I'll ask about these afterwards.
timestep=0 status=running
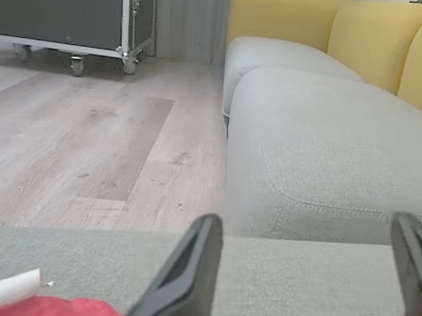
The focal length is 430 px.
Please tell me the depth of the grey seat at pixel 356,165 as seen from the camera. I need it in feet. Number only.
2.1

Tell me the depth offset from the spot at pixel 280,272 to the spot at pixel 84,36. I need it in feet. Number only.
7.1

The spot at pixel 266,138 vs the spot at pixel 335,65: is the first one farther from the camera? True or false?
false

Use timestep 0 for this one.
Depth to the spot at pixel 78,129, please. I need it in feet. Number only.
5.7

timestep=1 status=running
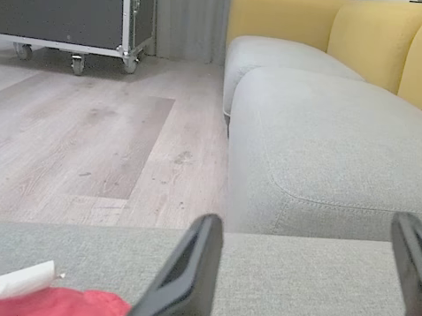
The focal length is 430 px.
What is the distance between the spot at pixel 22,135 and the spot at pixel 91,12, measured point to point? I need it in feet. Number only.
3.5

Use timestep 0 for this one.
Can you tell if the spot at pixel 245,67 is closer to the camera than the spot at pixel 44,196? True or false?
false

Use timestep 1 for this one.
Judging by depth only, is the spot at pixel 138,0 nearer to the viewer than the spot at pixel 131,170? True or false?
false

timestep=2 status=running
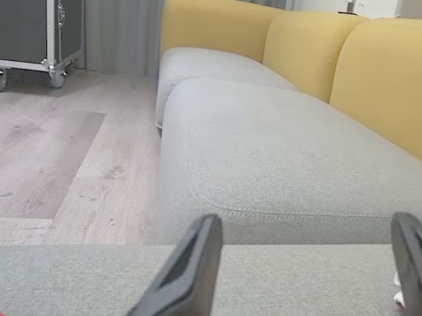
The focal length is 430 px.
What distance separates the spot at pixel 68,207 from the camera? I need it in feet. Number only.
4.3

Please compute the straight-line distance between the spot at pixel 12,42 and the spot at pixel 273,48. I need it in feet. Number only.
4.4

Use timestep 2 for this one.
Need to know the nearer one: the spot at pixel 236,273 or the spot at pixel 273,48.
spot at pixel 236,273

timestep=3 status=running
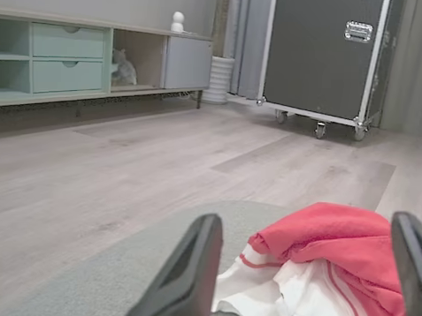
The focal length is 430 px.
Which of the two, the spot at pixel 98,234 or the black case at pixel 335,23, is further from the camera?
black case at pixel 335,23

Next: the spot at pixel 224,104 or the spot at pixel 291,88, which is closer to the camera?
spot at pixel 291,88

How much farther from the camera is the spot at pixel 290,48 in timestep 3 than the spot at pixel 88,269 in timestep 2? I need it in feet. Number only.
7.8

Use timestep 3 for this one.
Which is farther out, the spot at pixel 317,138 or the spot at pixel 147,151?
spot at pixel 317,138

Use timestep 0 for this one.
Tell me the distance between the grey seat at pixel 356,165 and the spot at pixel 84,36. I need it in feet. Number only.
7.0

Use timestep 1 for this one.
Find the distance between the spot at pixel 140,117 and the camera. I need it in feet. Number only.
6.4

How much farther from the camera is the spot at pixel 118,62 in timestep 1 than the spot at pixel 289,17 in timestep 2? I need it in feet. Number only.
1.9

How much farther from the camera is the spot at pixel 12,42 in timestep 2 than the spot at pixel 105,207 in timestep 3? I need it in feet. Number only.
3.4

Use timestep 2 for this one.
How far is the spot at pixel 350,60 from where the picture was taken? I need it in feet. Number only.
4.9

